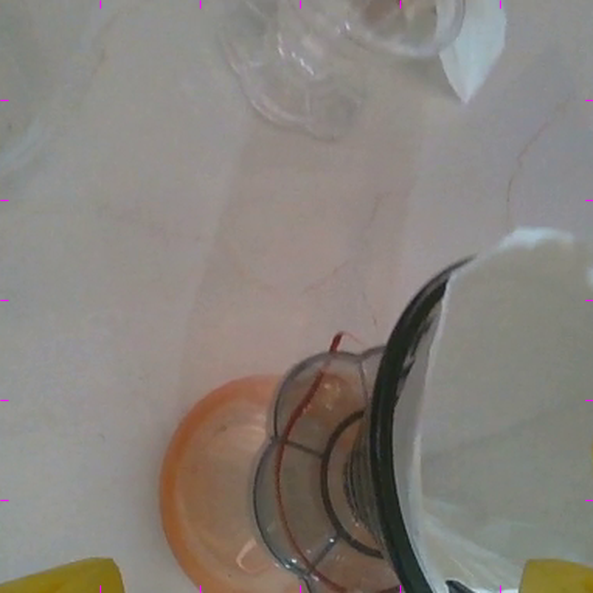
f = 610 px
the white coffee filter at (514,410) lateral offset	2.1 inches right
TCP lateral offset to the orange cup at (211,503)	1.8 inches left
